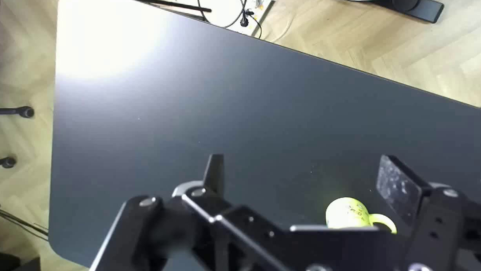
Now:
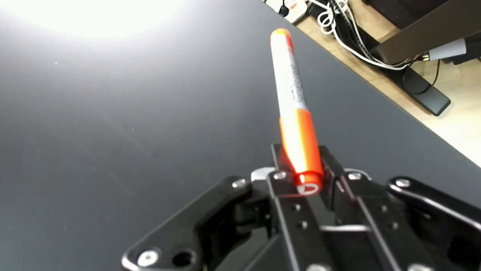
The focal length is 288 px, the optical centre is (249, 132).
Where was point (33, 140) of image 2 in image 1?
[143, 168]
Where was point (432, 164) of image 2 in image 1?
[393, 101]
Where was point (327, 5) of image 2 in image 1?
out of view
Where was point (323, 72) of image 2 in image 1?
[303, 67]
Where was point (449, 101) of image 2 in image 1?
[442, 5]
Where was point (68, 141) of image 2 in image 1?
[164, 161]
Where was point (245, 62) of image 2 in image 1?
[252, 78]
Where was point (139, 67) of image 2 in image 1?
[188, 103]
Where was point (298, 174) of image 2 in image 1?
moved
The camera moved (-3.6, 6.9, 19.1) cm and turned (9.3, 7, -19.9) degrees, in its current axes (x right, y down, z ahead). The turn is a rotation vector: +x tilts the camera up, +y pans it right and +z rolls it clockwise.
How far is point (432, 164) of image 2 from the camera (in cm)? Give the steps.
Match in image 1: (393, 101)
Lens distortion: small
With the camera's turn undone = (393, 101) rotated by (-9.3, -7, 19.9) degrees = (347, 190)
Shift in x = 347 - 432 = -85 px
Pixels from centre = 347 - 249 = 98 px
Depth = (focal length · move right - pixels from centre · move ahead) / shift = (288 · (-3.6) - 98 · 19.1) / (-85) = (-1036.8 - 1871.8) / (-85) = -2908.6 / (-85) = 34.2 cm
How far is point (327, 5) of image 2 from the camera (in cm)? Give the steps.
Match in image 1: out of view, so can't triangulate
Estimated depth ≈ 106.3 cm
